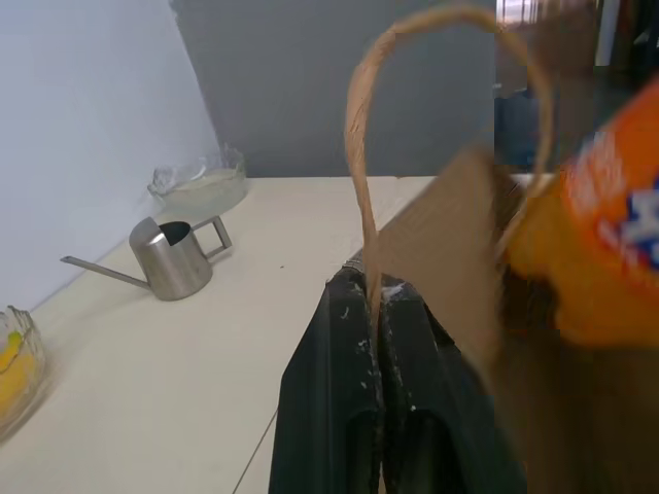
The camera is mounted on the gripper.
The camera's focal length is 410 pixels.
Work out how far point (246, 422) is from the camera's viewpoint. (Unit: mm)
321 millimeters
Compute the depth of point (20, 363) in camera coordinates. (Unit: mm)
377 millimeters
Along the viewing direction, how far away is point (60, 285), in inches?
22.2 inches
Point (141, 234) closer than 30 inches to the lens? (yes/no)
Yes
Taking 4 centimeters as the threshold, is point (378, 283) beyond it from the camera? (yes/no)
Yes
